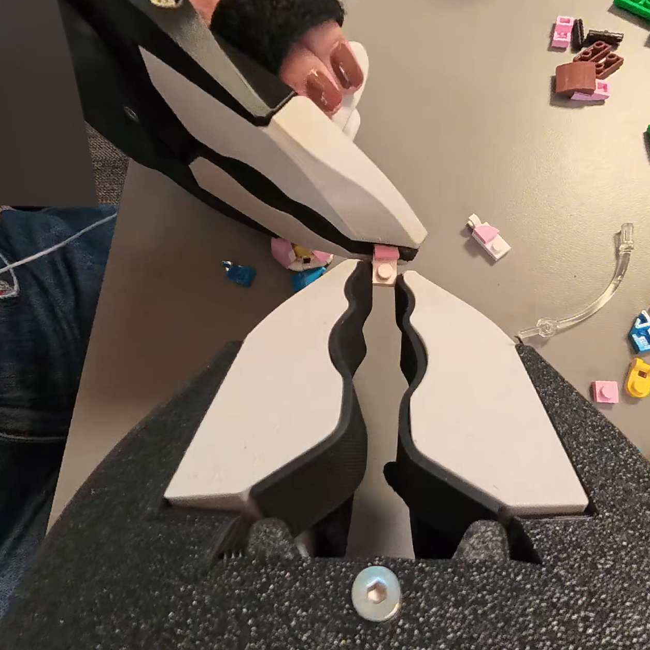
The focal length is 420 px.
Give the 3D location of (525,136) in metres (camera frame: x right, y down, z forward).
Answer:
(0.095, -0.089, 0.181)

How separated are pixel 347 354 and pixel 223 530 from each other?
1.82 inches

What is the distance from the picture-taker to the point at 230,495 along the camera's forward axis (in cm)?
6.7

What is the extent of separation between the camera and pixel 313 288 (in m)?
0.114

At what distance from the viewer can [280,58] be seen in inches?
4.43

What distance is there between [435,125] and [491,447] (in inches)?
6.81

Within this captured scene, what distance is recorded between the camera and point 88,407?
7.91 inches

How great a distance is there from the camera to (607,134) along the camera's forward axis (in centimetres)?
17.1

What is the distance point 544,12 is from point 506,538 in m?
0.249

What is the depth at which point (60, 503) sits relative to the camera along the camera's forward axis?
0.192 meters

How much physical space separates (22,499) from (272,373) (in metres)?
0.292

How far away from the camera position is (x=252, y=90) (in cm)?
10.9

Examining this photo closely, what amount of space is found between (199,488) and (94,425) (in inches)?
6.00

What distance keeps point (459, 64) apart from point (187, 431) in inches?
8.36

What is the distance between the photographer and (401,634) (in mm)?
47

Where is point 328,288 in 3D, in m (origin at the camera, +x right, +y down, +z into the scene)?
(0.002, -0.010, 0.113)

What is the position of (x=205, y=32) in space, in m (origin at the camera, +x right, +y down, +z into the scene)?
(-0.029, -0.073, 0.105)

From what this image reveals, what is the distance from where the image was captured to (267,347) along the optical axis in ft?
0.312
